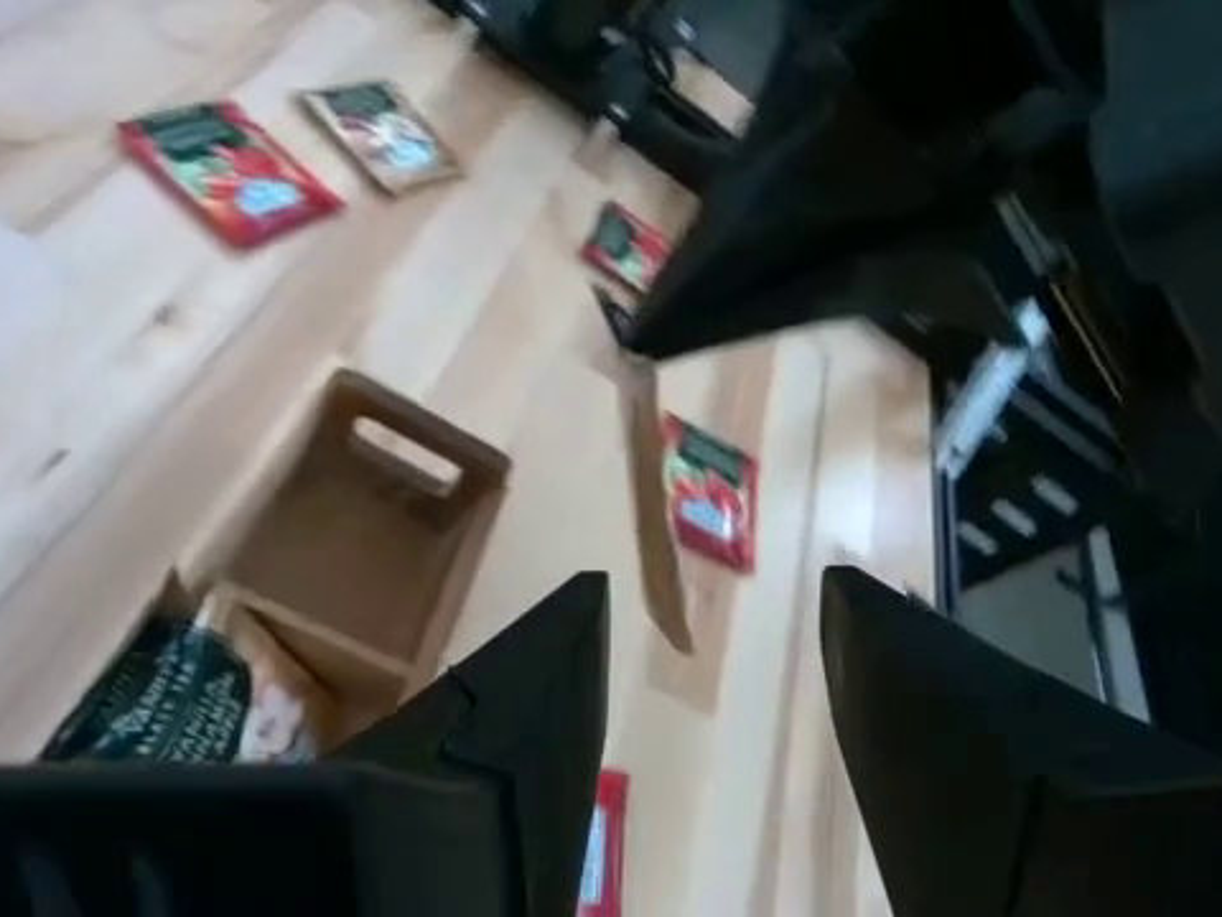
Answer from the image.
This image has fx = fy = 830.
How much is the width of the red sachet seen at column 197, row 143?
~7.6 centimeters.
